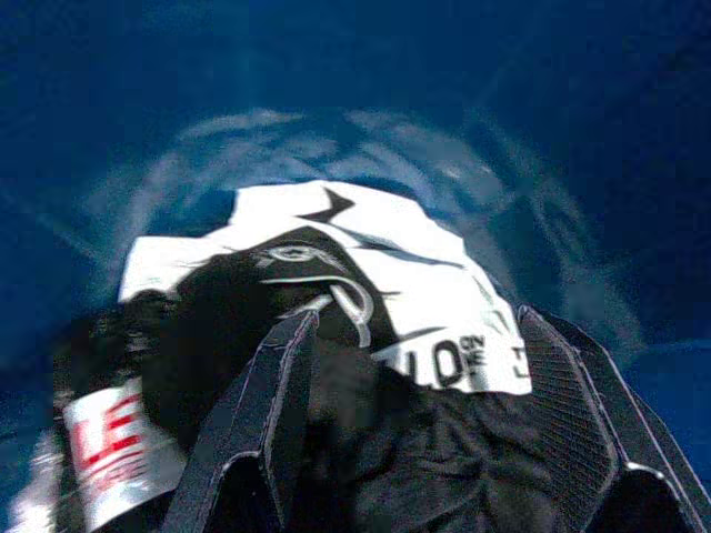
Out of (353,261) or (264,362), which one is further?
(353,261)

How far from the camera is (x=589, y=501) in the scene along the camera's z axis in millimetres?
74

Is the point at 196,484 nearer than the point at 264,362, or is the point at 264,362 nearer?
the point at 196,484

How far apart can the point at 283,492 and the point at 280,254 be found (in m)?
0.133

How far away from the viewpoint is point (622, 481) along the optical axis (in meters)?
0.066

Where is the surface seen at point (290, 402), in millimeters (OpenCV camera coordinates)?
(-13, 26, 85)

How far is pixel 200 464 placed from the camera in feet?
0.225

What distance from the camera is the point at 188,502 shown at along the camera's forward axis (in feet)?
0.208

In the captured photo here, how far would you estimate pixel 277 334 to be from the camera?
9.9 cm

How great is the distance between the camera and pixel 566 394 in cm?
8.5

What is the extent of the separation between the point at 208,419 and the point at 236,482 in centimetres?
1.3

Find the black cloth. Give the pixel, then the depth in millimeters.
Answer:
(367, 434), 144 millimeters

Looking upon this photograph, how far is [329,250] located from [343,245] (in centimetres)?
1.0

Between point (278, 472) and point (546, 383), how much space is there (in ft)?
0.189

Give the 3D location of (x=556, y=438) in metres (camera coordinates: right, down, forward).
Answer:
(0.039, 0.035, 0.089)

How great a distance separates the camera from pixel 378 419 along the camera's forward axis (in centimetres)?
14.8

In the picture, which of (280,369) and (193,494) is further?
(280,369)

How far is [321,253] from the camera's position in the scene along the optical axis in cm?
21.3
